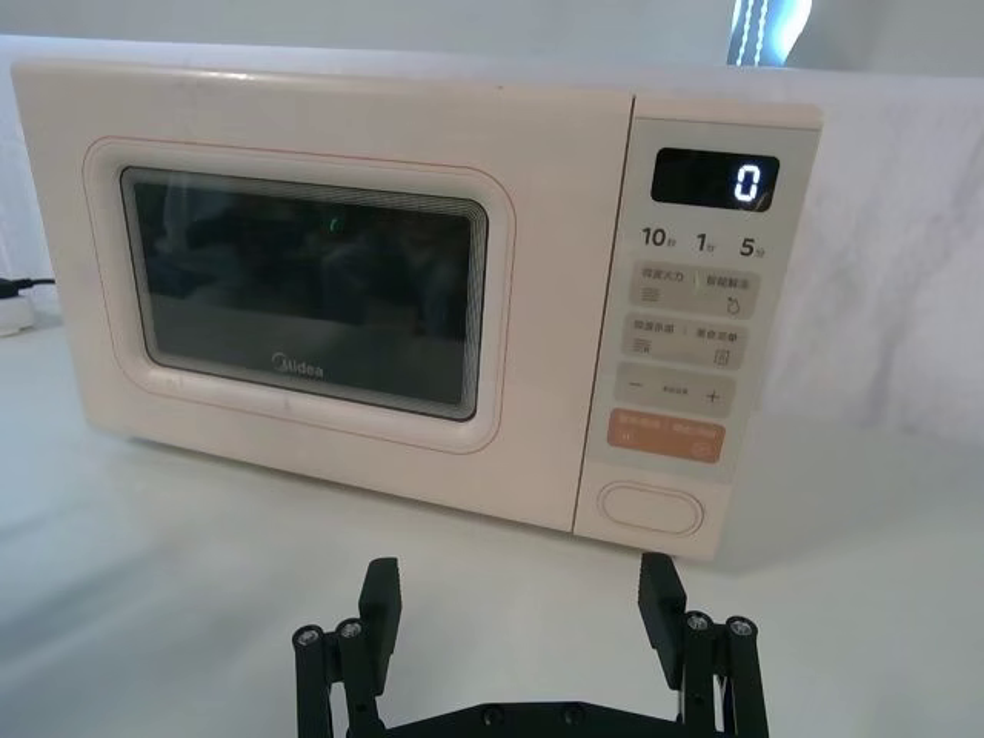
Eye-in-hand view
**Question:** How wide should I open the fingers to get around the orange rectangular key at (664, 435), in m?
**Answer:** 0.02 m.

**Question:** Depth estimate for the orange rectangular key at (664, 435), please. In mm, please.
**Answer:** 322 mm.

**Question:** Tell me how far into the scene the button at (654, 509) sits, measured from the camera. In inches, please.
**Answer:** 13 in.

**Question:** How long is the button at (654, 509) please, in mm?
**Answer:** 59 mm.

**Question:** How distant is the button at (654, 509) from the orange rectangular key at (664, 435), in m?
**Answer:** 0.05 m.

